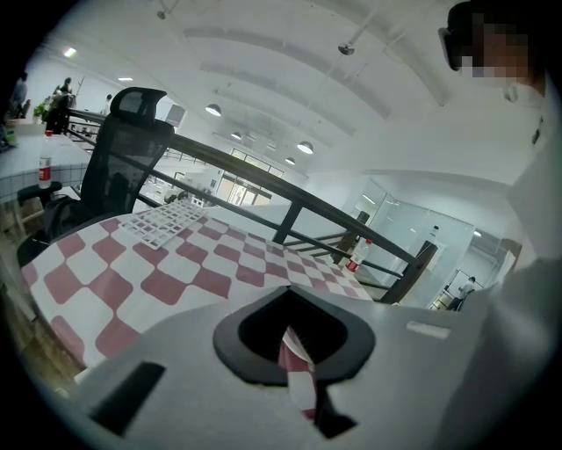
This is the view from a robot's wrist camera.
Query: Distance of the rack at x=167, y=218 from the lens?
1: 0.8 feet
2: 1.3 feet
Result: 2
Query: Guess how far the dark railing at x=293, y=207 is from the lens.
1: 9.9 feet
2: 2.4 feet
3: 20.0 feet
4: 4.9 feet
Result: 2
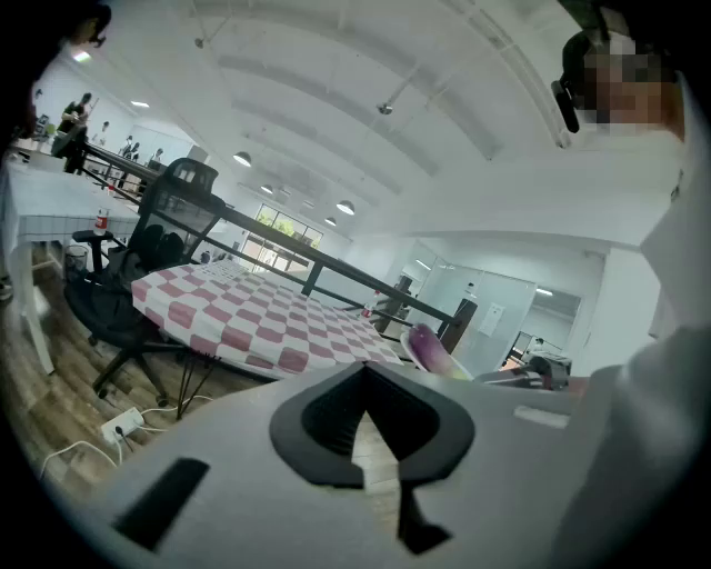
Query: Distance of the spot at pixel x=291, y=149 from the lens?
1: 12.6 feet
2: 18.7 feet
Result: 1
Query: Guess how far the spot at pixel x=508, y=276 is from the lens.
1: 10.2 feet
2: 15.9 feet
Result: 1
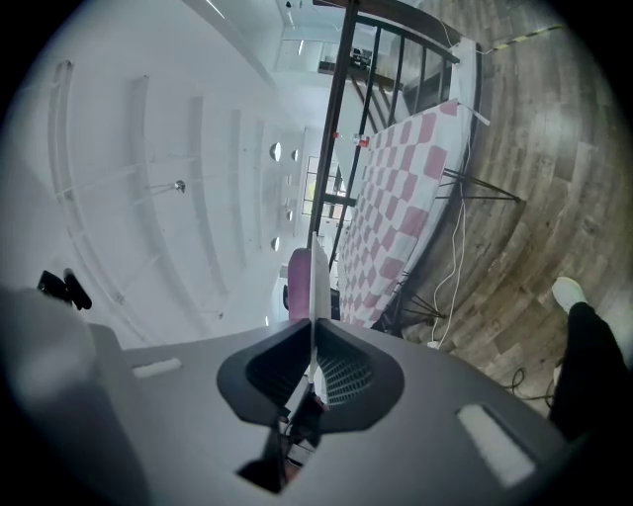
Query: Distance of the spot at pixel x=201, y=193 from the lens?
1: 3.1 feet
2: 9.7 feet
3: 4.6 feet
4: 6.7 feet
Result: 2
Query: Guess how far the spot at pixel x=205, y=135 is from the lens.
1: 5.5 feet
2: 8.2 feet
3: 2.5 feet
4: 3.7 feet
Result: 2
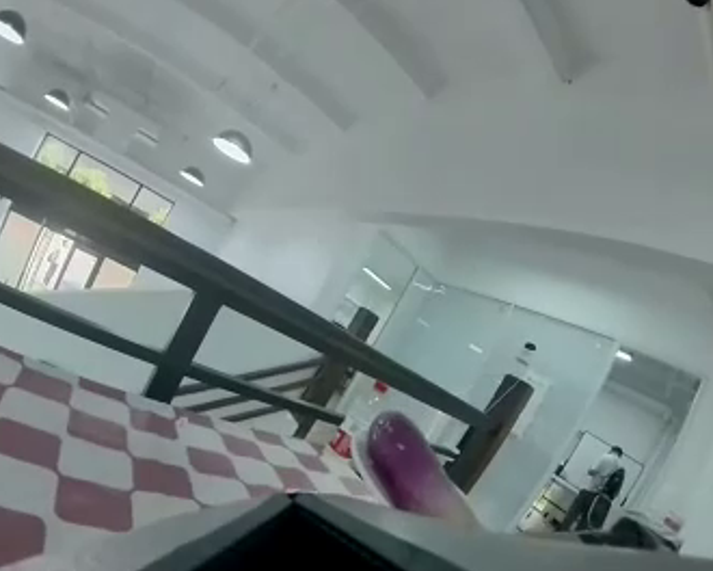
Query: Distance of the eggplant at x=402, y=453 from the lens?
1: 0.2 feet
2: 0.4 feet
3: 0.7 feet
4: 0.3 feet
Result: 3
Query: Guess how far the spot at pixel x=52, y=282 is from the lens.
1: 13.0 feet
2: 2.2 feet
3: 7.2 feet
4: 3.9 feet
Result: 1
